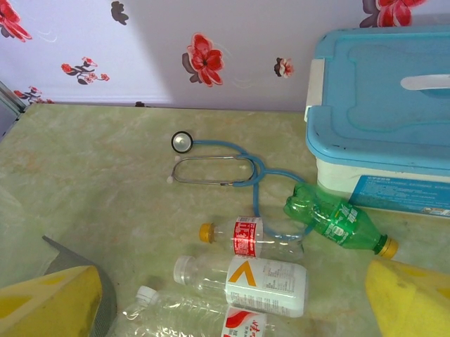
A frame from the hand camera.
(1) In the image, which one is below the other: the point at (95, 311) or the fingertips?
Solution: In the image, the point at (95, 311) is below the fingertips.
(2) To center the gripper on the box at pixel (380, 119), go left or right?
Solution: Easy: right.
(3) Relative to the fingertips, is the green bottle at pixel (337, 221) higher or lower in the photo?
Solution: The green bottle at pixel (337, 221) is higher in the photo.
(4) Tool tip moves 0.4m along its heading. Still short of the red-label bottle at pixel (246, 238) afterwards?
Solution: No
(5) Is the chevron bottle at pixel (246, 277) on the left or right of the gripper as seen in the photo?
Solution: Going by the photo, right.
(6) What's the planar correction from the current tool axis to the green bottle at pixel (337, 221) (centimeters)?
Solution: Move the gripper 15.2cm right and 15.3cm down.
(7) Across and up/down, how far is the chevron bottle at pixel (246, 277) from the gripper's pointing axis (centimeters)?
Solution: Move 2.3cm right and 20.5cm down.
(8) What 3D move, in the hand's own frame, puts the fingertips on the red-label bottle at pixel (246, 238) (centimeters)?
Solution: Go 2.6cm right, 18.1cm down and 24.4cm forward.
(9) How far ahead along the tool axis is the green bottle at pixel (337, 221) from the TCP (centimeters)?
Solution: 24.5cm in the pointing direction.
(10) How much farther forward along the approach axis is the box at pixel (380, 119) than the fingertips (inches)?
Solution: About 9.5in along the axis.
